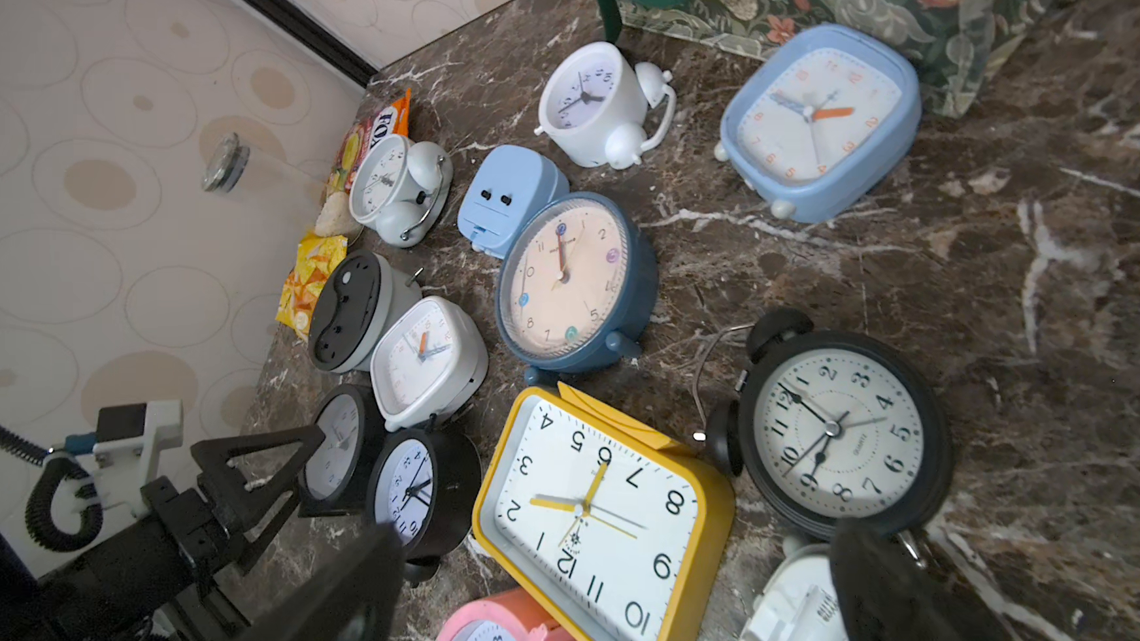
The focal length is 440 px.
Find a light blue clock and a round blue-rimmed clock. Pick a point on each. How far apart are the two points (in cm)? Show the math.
Light blue clock: at (820, 121), depth ≈ 24.4 cm
Round blue-rimmed clock: at (575, 298), depth ≈ 30.8 cm
Difference in the image plane ≈ 16.9 cm
Depth difference = 30.8 − 24.4 = 6.4 cm
Straight-line distance = √(difference in the image plane² + depth difference²) = √(16.9² + 6.4²) = 18.1 cm
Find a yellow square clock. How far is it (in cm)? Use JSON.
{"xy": [601, 513], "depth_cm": 24.9}
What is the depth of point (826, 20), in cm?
26.1
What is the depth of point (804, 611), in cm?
18.0
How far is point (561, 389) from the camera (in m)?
0.28
